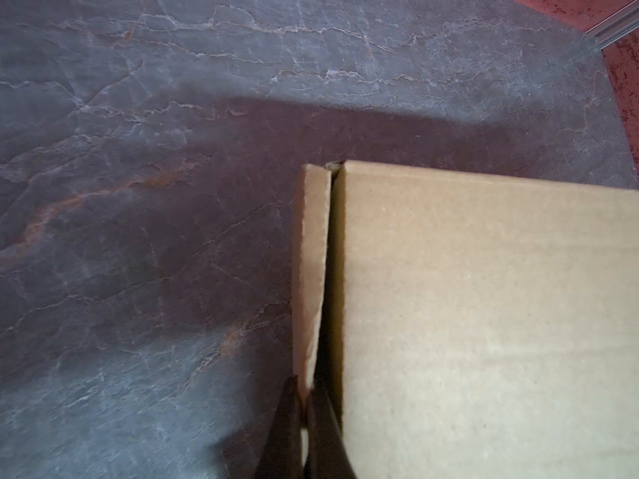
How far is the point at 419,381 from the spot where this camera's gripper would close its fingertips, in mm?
43

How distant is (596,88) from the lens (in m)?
0.495

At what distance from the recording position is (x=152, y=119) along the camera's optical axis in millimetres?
159

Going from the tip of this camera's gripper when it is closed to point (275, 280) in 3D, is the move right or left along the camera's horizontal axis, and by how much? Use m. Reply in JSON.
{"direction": "left", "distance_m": 0.023}

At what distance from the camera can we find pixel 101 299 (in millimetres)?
134

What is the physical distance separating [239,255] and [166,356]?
66 mm

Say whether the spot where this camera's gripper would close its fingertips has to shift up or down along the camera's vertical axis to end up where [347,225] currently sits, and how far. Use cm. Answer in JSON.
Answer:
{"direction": "up", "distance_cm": 5.5}

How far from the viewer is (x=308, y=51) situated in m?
0.223

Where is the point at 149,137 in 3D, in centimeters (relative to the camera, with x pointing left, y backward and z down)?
(10.4, -15.7, -5.8)

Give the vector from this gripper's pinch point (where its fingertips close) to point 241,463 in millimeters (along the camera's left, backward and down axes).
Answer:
(38, -57, 69)

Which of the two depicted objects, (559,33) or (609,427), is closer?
(609,427)

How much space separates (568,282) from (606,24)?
721 mm

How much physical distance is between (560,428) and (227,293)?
16.8cm

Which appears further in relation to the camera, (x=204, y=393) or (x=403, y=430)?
(x=204, y=393)

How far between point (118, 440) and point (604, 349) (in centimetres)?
23.2

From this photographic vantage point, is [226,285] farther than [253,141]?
No

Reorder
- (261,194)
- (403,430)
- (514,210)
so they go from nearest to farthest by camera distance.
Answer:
(403,430)
(514,210)
(261,194)

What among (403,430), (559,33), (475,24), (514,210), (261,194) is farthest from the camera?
(559,33)

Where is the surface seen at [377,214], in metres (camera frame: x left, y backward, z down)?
(-0.020, -0.097, -0.008)

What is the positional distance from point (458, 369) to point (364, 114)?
20.1cm

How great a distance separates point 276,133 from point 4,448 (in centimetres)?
21.0

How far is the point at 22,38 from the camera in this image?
0.443ft

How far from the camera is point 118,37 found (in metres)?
0.157

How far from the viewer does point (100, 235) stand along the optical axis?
0.138 metres

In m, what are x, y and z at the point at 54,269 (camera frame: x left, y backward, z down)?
(0.133, -0.127, 0.014)

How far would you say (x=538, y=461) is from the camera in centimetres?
11.5

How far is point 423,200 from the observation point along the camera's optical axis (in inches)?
4.09
